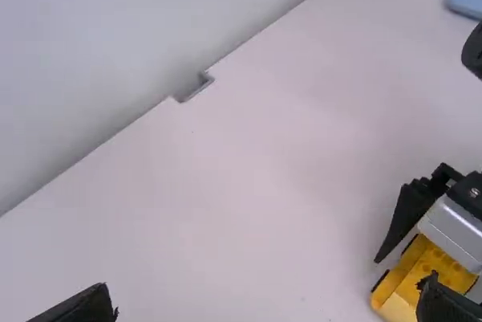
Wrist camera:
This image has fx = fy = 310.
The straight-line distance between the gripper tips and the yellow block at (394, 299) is 8.1 inches.
